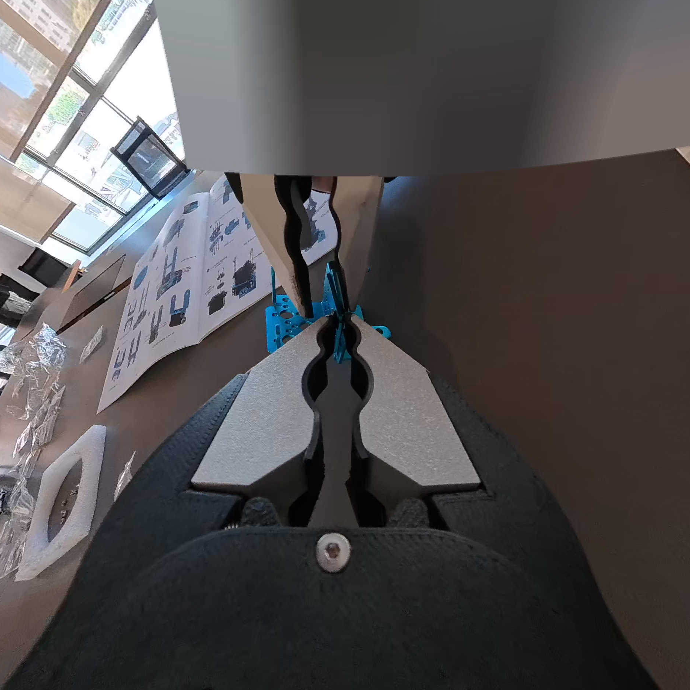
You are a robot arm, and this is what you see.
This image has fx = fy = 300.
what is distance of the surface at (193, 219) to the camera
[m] 0.420 m
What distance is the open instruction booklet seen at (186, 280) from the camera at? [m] 0.359 m
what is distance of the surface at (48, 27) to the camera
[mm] 2424 mm
